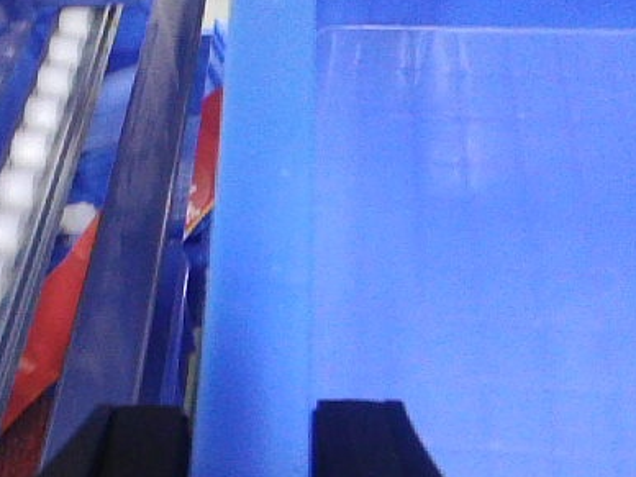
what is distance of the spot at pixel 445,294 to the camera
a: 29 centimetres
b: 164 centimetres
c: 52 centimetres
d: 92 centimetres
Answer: a
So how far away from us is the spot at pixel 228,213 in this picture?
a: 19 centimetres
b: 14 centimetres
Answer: b
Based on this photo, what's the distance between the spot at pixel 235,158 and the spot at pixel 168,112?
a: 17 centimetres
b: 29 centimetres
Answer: b
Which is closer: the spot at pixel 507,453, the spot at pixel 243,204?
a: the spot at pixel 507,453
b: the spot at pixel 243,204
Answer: b
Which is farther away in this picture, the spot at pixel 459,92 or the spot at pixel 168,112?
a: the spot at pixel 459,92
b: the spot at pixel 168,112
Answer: b
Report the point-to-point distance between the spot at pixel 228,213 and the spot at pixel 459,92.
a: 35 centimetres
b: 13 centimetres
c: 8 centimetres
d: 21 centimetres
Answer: d
